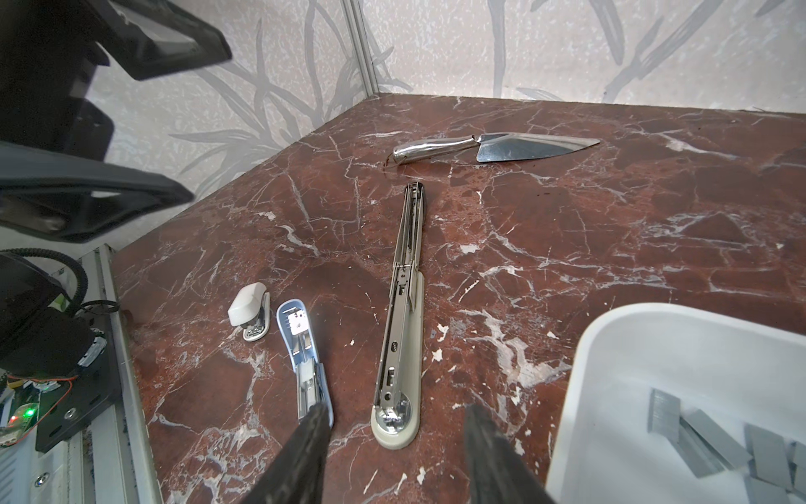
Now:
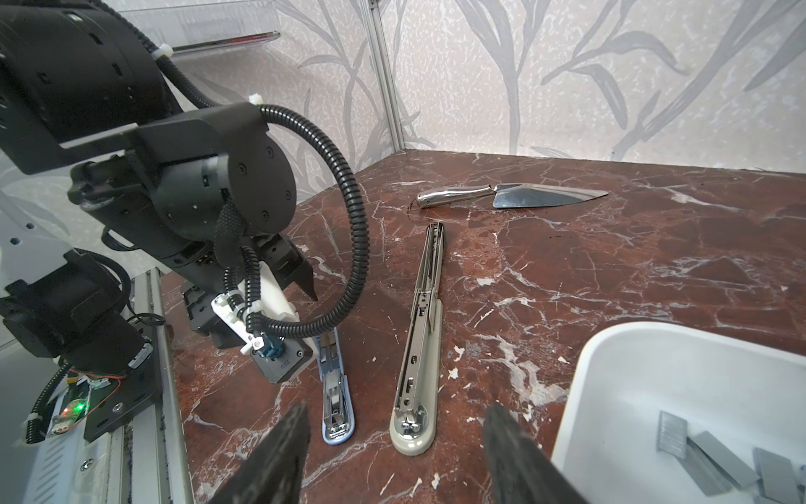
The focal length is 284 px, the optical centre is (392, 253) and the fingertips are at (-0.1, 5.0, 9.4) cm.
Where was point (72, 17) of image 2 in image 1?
out of view
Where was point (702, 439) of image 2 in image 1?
[695, 419]
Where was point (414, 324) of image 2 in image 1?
[394, 305]
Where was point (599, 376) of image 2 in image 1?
[597, 361]
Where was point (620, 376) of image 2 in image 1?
[616, 357]
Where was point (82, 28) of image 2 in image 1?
out of view
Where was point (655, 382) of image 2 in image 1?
[651, 362]
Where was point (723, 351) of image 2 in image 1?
[725, 333]
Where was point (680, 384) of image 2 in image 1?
[677, 364]
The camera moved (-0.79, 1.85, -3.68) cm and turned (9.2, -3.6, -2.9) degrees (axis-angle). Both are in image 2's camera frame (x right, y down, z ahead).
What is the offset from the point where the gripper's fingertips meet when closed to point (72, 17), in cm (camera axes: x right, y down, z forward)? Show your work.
In image 1: out of view, so can't triangulate
Estimated depth: about 14.9 cm
Right of the camera: about -16.8 cm
Down from the camera: about -11.7 cm
From the fingertips = (right, down, depth) - fingertips = (-16.8, -11.7, 14.9) - (-0.1, 5.0, 9.4) = (-16.7, -16.7, 5.5) cm
Between the fingers? no
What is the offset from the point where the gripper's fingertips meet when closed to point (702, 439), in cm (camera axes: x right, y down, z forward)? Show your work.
In image 1: (695, 419)
Lens distortion: small
Without the rotation = (695, 419) rotated by (-9.2, 3.6, 2.9) degrees = (769, 525)
Shift in y = 525 - 439 = 86 px
Pixels from centre = 525 - 253 = 272 px
Depth = (focal length * move down - pixels from centre * move ahead) / shift = (284 * 1.85 - 272 * (-3.68)) / 86 = (525.4 - (-1000.96)) / 86 = 1526.36 / 86 = 17.7 cm
Right of the camera: about 19.4 cm
Down from the camera: about 10.8 cm
From the fingertips = (right, down, depth) - fingertips = (19.4, 10.8, 17.7) - (-0.1, 5.0, 9.4) = (19.5, 5.8, 8.3) cm
Between the fingers? no
